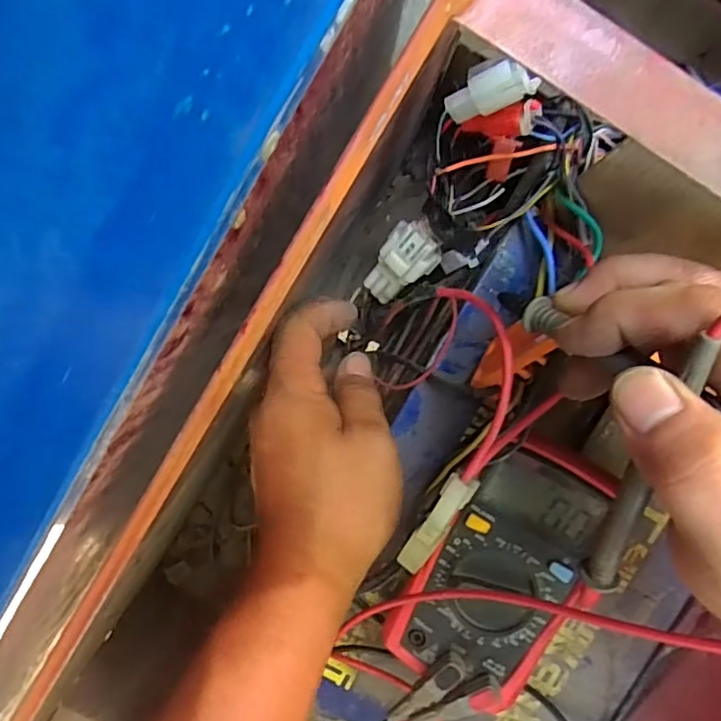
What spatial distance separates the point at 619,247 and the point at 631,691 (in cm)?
24.0

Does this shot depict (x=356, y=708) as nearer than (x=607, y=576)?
No

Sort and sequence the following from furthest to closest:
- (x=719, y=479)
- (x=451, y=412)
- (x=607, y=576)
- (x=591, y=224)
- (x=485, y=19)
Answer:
1. (x=451, y=412)
2. (x=591, y=224)
3. (x=607, y=576)
4. (x=485, y=19)
5. (x=719, y=479)

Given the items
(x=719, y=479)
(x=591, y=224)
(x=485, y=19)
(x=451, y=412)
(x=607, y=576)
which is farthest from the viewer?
(x=451, y=412)

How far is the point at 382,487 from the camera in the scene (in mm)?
271

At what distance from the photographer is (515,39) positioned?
0.606 ft

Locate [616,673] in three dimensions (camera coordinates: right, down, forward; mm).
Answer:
(141, 172, 324)

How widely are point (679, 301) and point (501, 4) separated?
0.106 metres

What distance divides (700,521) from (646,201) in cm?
15.9

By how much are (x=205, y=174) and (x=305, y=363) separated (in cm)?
16.4

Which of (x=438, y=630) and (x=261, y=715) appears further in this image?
(x=438, y=630)

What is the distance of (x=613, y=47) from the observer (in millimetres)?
185

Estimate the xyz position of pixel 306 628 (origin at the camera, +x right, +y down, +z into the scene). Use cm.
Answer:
(-2.2, 11.1, 24.4)

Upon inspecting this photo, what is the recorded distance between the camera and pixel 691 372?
0.552 feet

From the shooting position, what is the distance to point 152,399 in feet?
0.680

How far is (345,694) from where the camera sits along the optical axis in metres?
0.330

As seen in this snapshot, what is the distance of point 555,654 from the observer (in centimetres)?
32.3

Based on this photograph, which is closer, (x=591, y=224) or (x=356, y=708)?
(x=591, y=224)

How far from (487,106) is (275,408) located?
0.162 m

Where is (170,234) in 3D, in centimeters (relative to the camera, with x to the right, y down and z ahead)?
(-4.2, -2.8, 12.9)

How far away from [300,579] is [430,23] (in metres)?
0.213

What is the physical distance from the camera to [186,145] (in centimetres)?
11.2

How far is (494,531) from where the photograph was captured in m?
0.278
